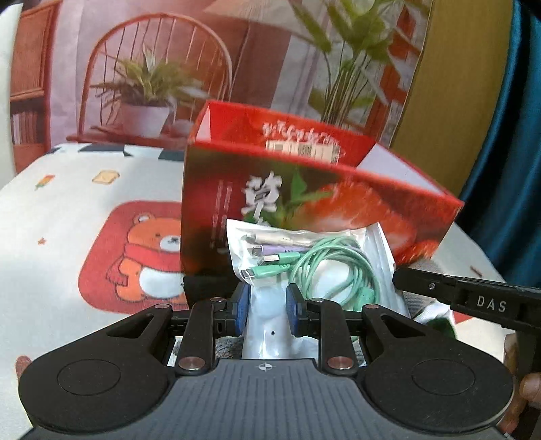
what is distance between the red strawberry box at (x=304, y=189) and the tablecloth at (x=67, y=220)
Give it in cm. Roughly 27.1 centimetres in a straight line.
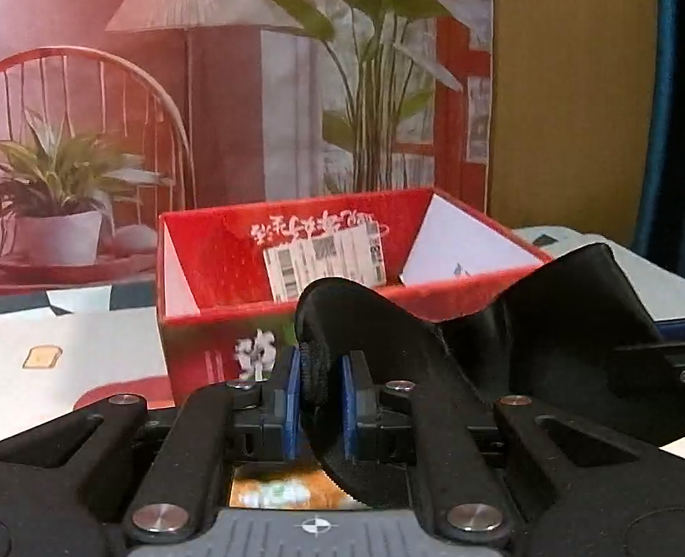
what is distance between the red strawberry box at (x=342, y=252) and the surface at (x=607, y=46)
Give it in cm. Roughly 60.8 centimetres in a straight line.
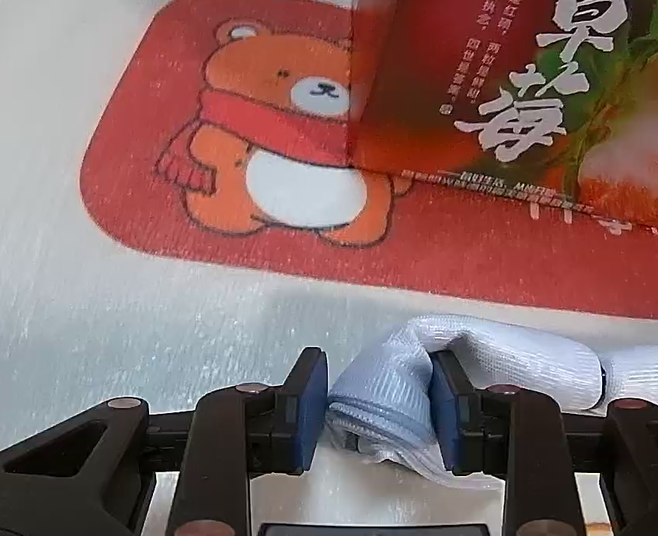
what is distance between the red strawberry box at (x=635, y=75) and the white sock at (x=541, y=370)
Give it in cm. Roughly 10.5 centimetres in a straight line.
